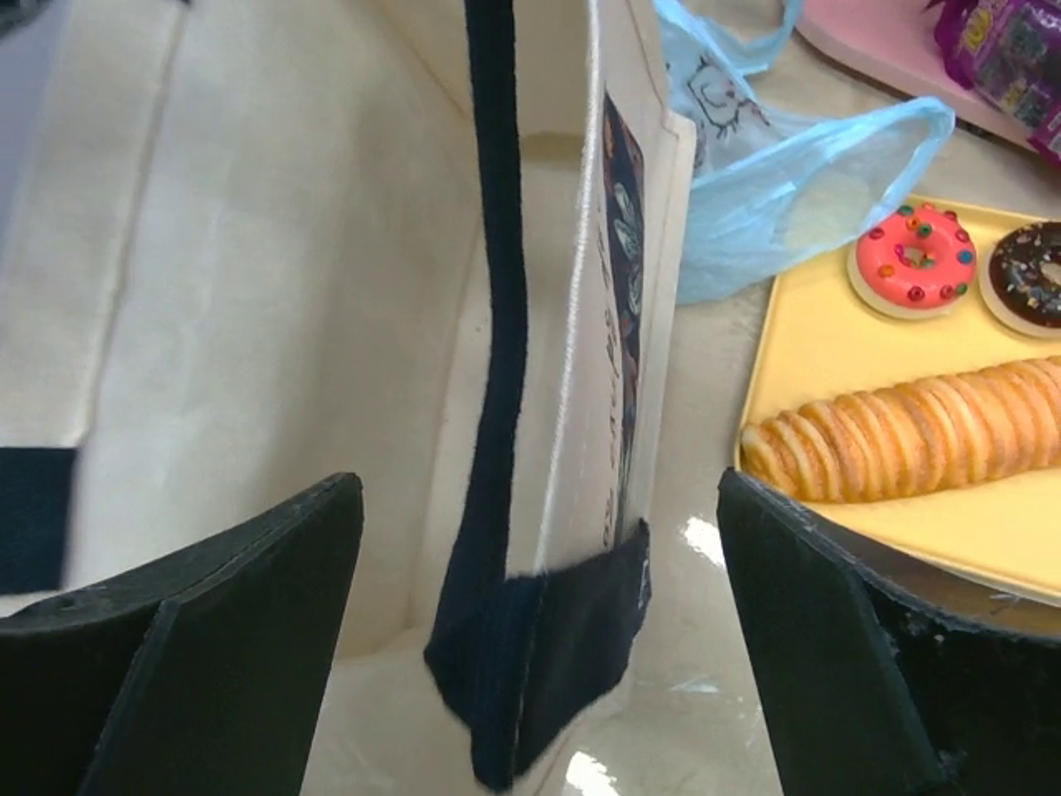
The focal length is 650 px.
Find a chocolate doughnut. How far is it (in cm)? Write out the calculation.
Location: (1035, 276)
Edges: (1021, 228), (1021, 334)
Size in pixels = 334 − 228 = 106 px
Real size ≈ 6.1 cm
Depth = focal length × real size ÷ size in pixels = 650 × 6.1 ÷ 106 = 37.4 cm
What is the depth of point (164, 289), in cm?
21.2
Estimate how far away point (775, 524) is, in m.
0.113
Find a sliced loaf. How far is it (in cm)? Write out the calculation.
Location: (914, 430)
Edges: (897, 386), (917, 495)
Size in pixels = √((917 − 897)² + (495 − 386)²) = 111 px
Real size ≈ 6.0 cm
Depth = focal length × real size ÷ size in pixels = 650 × 6.0 ÷ 111 = 35.1 cm
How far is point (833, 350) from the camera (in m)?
0.388
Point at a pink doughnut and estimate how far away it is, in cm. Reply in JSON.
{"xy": [910, 257], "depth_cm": 37.2}
